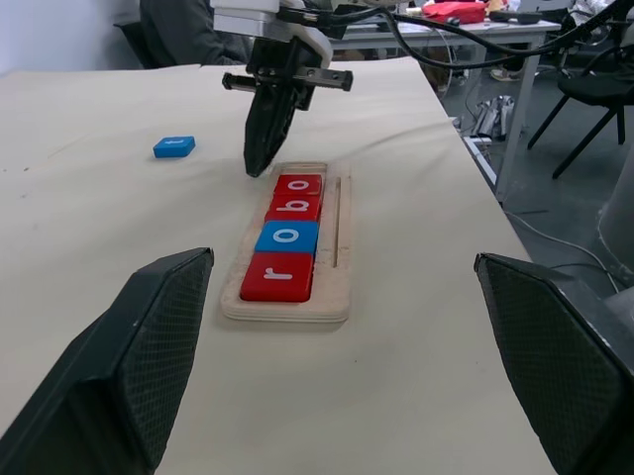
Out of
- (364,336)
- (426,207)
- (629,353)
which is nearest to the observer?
(629,353)

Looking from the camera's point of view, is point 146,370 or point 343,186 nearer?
point 146,370

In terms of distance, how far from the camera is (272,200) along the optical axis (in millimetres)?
279

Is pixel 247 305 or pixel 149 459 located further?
pixel 247 305

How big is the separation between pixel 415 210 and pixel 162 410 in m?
0.243

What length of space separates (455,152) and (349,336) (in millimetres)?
249

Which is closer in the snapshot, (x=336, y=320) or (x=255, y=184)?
(x=336, y=320)

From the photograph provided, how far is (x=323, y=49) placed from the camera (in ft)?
0.954

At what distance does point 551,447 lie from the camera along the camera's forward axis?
0.072m

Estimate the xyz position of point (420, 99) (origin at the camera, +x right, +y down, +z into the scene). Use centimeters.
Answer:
(13.5, -18.5, 50.0)

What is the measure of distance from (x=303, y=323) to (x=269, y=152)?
15.8 centimetres

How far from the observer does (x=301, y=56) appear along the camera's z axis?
286mm

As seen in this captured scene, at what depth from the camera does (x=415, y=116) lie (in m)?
0.451

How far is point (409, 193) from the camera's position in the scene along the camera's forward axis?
306 millimetres

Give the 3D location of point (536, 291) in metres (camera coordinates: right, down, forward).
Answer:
(0.043, 0.010, 0.076)

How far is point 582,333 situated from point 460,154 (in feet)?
1.073

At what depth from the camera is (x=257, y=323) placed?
0.664ft

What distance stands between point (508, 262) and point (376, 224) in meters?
0.183

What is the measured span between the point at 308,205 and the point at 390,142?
16.1 centimetres

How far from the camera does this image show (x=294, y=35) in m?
0.275

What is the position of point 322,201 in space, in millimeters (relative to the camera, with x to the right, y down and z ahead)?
(4, -30, 290)

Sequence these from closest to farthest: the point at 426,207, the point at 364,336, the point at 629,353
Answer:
the point at 629,353 → the point at 364,336 → the point at 426,207

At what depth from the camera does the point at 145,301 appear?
0.067 meters
